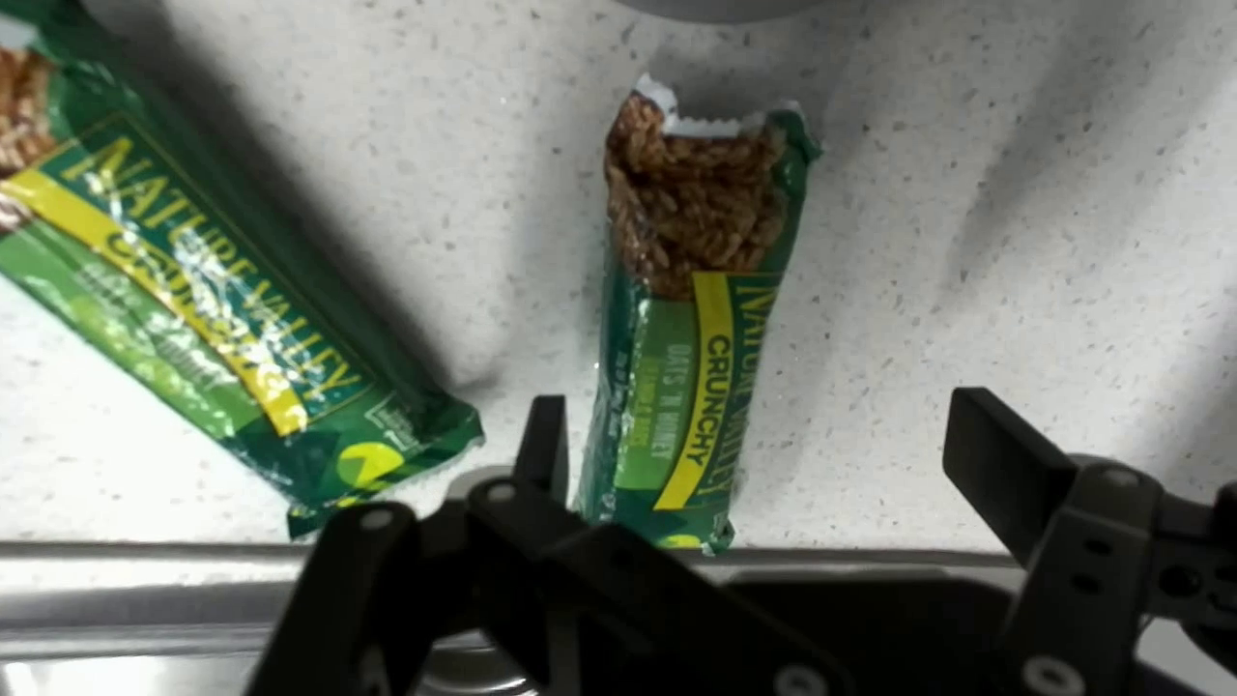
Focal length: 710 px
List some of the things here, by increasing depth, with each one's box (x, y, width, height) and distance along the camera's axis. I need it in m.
1. green granola bar: [0, 0, 481, 536]; 0.123 m
2. green granola bar: [577, 76, 243, 476]; 0.146 m
3. metal sink: [0, 543, 1237, 153]; 0.195 m

